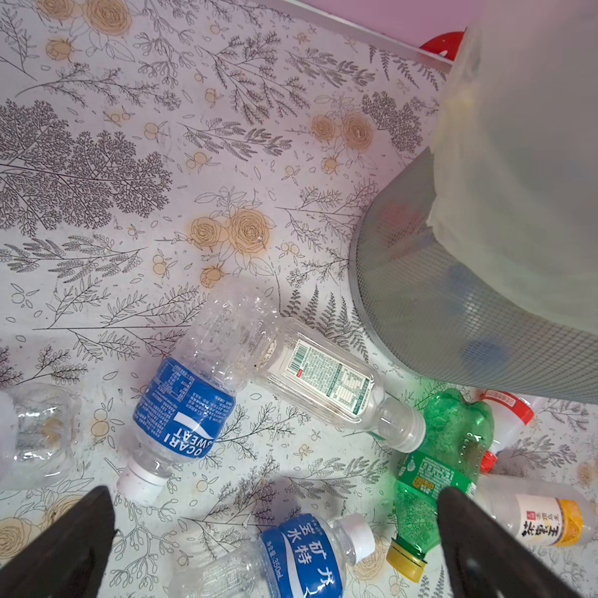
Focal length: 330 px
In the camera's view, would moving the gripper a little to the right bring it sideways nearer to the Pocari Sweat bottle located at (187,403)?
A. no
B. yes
A.
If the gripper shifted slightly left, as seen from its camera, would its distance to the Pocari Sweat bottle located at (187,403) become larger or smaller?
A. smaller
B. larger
A.
